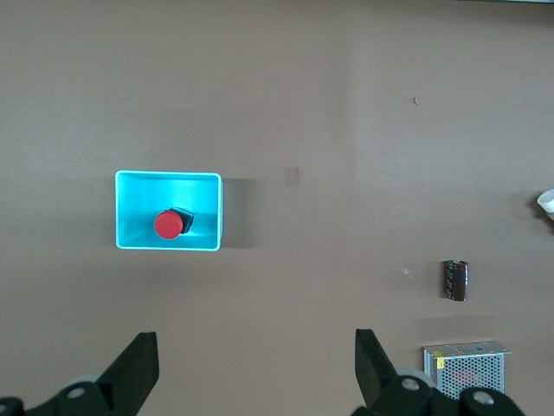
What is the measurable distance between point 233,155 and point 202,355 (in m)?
0.333

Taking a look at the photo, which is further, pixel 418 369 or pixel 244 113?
pixel 418 369

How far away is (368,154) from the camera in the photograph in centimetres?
53.6

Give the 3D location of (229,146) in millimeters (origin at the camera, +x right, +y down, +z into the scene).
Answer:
(-79, -102, 529)

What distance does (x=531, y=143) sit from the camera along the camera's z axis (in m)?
0.542

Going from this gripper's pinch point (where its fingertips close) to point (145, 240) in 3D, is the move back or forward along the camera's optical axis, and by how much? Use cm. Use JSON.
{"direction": "forward", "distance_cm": 33.3}

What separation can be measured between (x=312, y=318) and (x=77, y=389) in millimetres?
482

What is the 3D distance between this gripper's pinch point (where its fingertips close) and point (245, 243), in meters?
0.380

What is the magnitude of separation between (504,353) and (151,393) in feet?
1.921

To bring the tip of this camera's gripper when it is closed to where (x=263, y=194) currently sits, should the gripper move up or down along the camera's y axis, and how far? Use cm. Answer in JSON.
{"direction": "up", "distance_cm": 9.0}

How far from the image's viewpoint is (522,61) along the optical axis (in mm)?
531

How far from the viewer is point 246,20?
0.513 metres

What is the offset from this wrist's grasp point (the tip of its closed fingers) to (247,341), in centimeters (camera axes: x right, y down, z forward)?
(-4.4, 15.2, 39.0)

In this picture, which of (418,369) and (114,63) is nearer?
(114,63)

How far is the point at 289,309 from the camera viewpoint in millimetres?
553

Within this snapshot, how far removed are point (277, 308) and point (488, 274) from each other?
1.176 feet

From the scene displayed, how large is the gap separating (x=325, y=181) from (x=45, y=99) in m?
0.453

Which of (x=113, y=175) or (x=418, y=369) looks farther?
(x=418, y=369)

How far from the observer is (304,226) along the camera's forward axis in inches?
21.36

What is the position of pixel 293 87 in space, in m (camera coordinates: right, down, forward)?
(0.021, -0.194, 0.524)

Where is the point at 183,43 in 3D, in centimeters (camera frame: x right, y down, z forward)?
(-14.9, -25.9, 51.4)

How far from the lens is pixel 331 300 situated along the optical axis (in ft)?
1.816

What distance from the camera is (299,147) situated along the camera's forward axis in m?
0.532

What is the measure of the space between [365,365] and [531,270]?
581 millimetres

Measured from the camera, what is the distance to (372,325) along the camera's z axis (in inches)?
22.02
